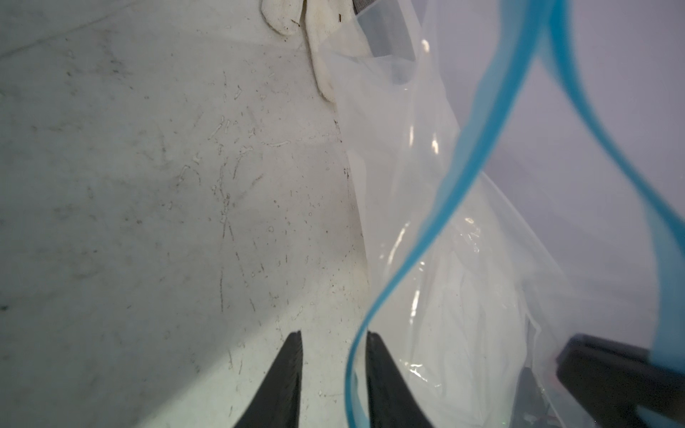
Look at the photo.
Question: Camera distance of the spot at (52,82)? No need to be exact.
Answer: 0.11 m.

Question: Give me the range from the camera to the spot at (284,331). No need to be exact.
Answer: 0.15 m.

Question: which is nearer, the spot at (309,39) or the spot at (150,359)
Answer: The spot at (150,359).

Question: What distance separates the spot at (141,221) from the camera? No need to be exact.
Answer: 0.12 m.

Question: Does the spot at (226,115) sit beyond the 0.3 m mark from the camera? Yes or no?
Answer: No.

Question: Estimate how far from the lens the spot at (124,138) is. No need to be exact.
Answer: 0.12 m.

